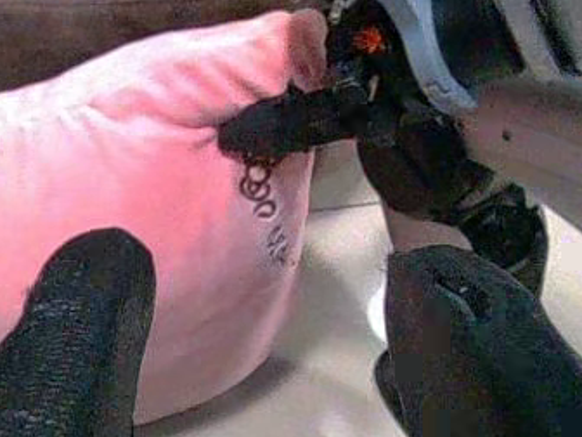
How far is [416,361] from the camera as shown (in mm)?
95

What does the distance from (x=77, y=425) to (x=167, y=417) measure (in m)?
0.56

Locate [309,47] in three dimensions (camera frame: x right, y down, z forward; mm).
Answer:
(9, -85, 355)

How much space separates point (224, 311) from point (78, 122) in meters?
0.16

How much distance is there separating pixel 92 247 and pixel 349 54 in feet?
0.81

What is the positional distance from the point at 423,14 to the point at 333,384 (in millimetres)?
419

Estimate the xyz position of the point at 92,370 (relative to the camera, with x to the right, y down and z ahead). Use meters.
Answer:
(-0.019, 0.014, 0.065)

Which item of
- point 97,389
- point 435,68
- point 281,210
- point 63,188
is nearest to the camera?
point 97,389

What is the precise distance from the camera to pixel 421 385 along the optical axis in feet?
0.30

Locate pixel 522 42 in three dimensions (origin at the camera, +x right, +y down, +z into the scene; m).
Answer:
(0.085, -0.065, 0.272)

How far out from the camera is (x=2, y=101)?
0.34m

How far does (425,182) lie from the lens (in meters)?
0.44

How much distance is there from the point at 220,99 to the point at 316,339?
34.9cm

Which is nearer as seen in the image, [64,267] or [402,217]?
[64,267]

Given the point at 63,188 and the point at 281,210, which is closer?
the point at 63,188

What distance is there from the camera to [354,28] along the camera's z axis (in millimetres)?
309

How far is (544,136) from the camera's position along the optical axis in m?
0.36

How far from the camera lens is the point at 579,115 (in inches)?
13.27

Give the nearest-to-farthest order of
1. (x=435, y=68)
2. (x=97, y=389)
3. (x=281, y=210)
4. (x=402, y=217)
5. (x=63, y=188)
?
(x=97, y=389) → (x=435, y=68) → (x=63, y=188) → (x=281, y=210) → (x=402, y=217)

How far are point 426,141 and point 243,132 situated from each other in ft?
0.40

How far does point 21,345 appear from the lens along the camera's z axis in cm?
6.7

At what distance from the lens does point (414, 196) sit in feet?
1.48
